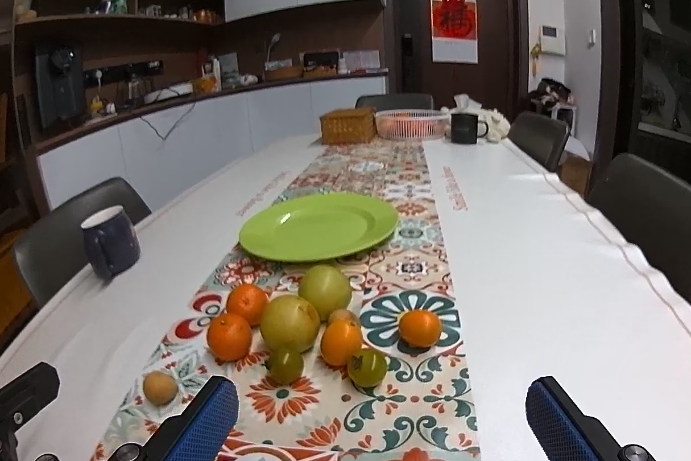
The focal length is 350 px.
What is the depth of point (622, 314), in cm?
30.4
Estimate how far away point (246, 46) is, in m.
1.972
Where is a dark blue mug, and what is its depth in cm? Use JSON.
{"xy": [110, 241], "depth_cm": 38.8}
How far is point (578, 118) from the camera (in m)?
1.840
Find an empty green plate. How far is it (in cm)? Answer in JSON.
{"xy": [319, 227], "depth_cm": 48.9}
